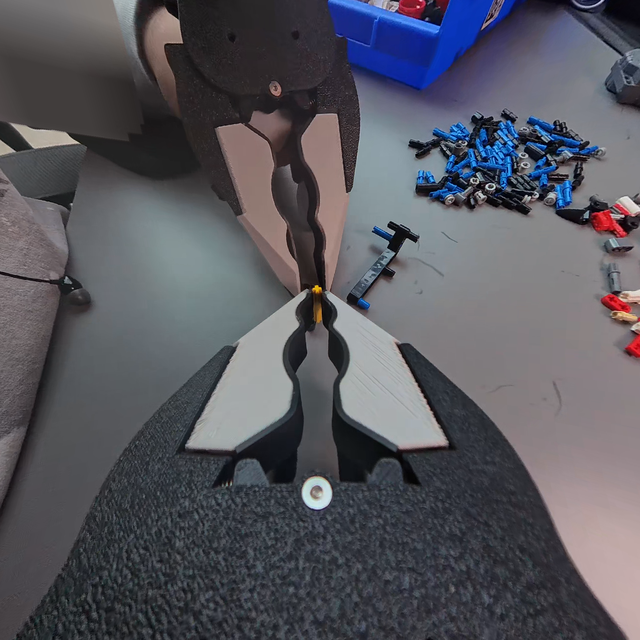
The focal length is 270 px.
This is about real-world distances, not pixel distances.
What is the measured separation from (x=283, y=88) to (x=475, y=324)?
0.573ft

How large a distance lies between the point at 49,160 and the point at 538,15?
648mm

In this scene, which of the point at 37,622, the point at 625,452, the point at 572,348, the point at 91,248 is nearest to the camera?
the point at 37,622

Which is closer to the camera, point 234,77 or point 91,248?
point 234,77

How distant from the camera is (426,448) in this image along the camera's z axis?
0.209 feet

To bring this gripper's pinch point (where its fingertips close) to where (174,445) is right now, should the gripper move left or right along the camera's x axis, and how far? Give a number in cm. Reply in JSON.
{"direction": "left", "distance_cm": 3.5}

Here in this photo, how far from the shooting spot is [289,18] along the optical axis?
125mm

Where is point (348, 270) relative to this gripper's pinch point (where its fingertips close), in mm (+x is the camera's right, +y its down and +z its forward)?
(21, -22, 46)

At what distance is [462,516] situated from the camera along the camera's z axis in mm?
48

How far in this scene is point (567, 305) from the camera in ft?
0.596

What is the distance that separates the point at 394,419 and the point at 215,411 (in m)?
0.047

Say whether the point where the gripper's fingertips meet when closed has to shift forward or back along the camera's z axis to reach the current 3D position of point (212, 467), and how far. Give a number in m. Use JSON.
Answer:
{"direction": "back", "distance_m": 0.093}

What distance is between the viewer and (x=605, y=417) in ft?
0.503

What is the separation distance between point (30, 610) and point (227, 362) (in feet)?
0.546

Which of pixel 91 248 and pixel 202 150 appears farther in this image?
pixel 91 248

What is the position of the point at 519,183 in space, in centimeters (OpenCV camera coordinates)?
(16.5, -11.3, 22.1)

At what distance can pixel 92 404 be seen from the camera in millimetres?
164

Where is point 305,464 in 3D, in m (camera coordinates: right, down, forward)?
(-0.008, 0.080, 0.148)

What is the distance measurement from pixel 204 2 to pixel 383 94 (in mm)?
231

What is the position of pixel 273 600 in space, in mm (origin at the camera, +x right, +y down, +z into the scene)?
(-7, 41, 40)

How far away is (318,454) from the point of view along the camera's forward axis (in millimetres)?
150

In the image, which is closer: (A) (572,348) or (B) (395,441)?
(B) (395,441)

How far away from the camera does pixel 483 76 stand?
11.47 inches

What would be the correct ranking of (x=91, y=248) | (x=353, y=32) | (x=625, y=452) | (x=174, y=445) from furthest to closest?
(x=353, y=32)
(x=91, y=248)
(x=625, y=452)
(x=174, y=445)

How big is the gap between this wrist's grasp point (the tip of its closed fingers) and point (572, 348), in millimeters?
164

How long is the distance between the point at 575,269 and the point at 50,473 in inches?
14.05

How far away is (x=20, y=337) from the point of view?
15.3cm
